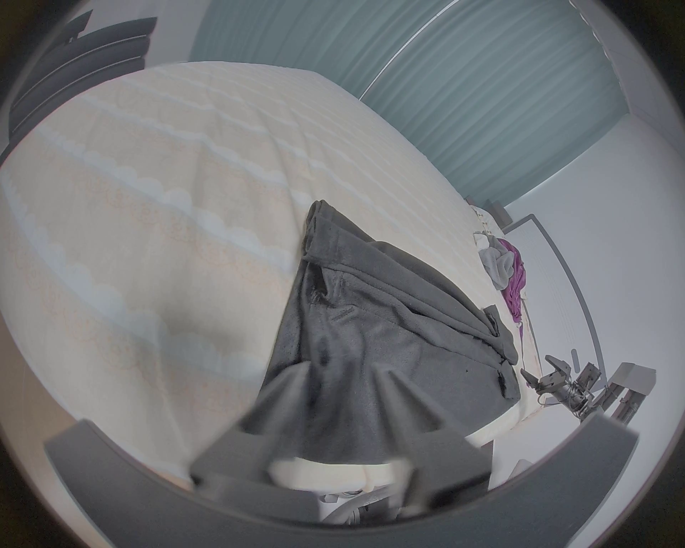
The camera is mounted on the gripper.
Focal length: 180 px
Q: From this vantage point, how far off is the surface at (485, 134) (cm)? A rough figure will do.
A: 107 centimetres.
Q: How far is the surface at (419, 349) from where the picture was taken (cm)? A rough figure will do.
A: Approximately 15 centimetres.
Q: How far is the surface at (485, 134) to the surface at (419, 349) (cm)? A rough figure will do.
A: 191 centimetres
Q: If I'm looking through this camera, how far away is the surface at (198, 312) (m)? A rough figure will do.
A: Approximately 0.09 metres.
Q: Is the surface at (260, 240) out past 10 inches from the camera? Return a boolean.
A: False
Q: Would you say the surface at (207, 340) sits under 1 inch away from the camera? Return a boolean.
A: False
